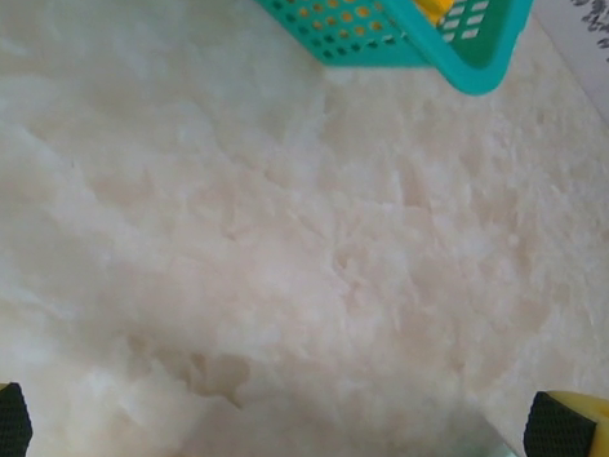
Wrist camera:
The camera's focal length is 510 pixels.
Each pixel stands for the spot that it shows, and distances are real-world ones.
Please determine how far apart the spot at [289, 346] and the spot at [587, 315] are.
~0.40 m
Is the spot at [328, 4] farther from the camera than the spot at [302, 202], or is it the other way around?
The spot at [302, 202]
Give me the range from the camera to the spot at [454, 202].
~0.41 m
Check which of the spot at [266, 13] and the spot at [587, 315] is farther from the camera.
The spot at [587, 315]
how far away is the spot at [303, 158] from the camera in this shot
~0.32 m
How far into the scene is the spot at [289, 346], counting from the camera?
~0.31 m
